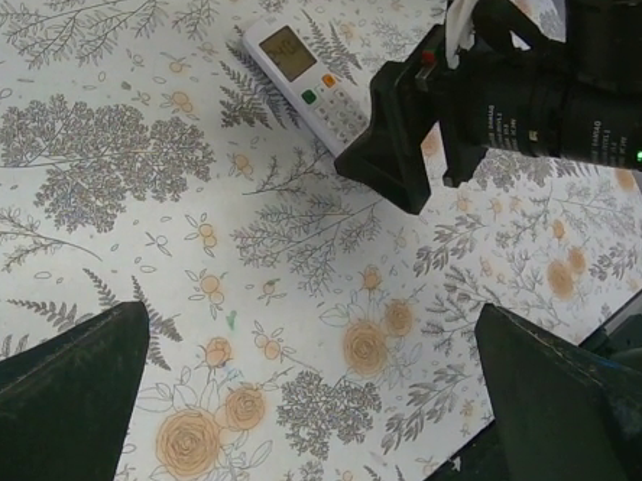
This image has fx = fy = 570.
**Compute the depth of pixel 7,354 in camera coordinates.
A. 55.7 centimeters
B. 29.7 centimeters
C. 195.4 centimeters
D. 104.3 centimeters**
B

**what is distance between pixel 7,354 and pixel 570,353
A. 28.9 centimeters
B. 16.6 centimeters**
A

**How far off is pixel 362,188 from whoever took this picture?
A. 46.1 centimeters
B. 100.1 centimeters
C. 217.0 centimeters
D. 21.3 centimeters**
A

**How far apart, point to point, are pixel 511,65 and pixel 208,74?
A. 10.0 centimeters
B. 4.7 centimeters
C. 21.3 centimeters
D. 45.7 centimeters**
C

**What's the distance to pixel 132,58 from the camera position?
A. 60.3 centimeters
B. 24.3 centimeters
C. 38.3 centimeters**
C

